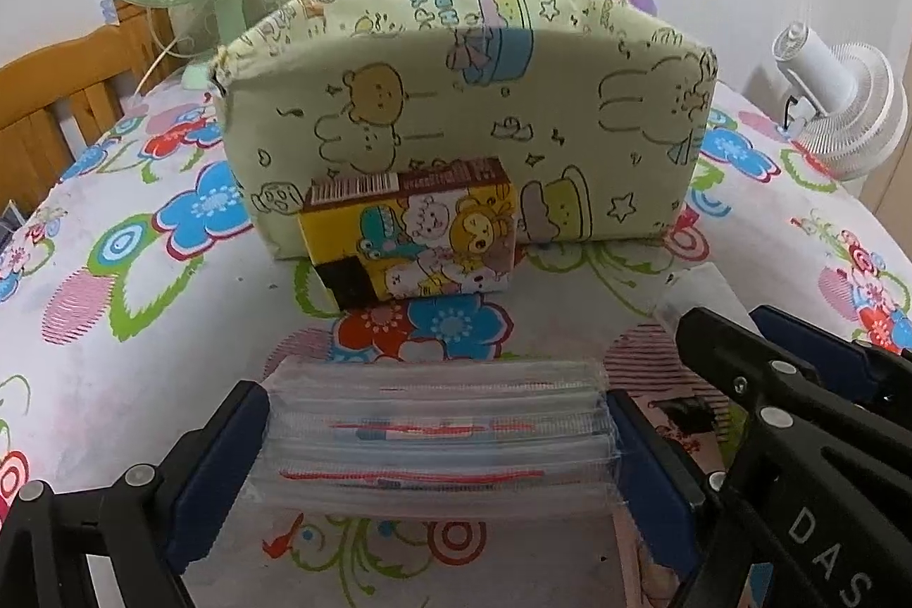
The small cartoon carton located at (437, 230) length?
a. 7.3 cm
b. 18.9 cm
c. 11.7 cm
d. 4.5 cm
a.
